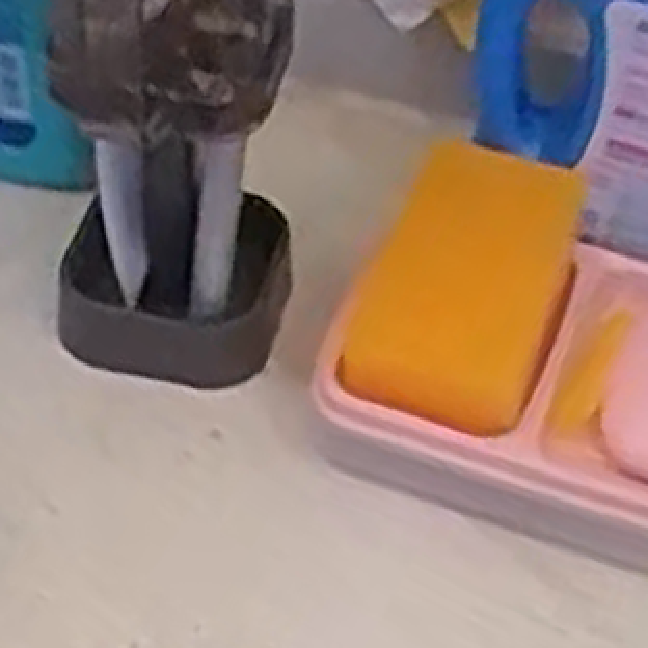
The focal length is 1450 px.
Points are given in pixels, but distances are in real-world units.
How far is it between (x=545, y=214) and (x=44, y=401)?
19.8 cm

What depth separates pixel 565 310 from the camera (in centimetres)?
55.3

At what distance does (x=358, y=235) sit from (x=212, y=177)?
11.4cm

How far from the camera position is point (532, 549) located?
509mm

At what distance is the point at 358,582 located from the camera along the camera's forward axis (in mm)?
498

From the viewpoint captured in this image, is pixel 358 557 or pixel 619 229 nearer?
pixel 358 557

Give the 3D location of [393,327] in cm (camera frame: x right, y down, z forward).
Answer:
(2.9, 0.1, 61.1)

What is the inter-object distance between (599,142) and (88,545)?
238 millimetres

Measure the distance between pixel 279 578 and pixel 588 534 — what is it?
0.108 meters

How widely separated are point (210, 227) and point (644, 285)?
16.4cm

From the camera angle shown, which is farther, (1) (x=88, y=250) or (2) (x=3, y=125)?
(2) (x=3, y=125)

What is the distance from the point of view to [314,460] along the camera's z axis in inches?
20.87

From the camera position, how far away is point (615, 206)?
556 mm

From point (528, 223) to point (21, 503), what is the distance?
211 millimetres

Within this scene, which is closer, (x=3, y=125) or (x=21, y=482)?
(x=21, y=482)

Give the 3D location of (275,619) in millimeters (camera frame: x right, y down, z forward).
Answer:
(-16, 100, 485)

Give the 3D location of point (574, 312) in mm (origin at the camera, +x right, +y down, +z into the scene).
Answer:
(95, -4, 552)

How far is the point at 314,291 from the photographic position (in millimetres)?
633

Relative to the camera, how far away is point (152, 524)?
50.7 cm

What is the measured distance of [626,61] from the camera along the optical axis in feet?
1.696

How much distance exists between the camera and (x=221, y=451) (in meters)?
0.530
